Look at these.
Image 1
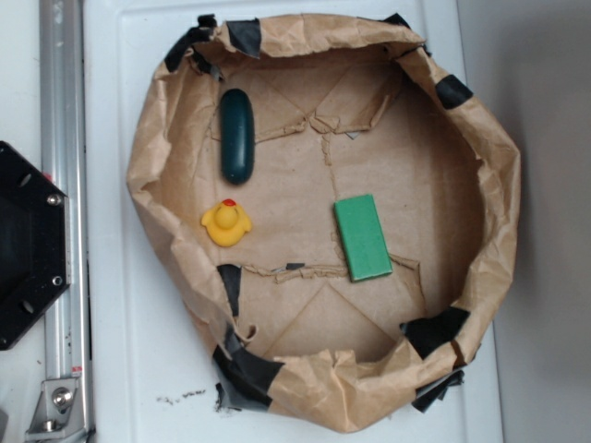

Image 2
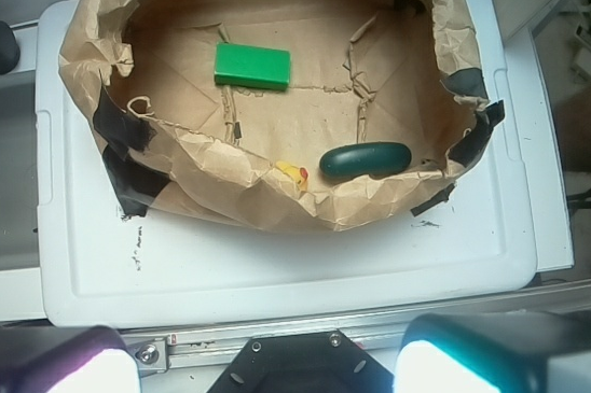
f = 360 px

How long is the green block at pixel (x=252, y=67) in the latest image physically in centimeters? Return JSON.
{"result_cm": 6.4}
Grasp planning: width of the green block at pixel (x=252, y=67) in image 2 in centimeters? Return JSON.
{"result_cm": 3.7}
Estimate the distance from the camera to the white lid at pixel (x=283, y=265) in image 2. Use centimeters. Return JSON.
{"result_cm": 30.3}
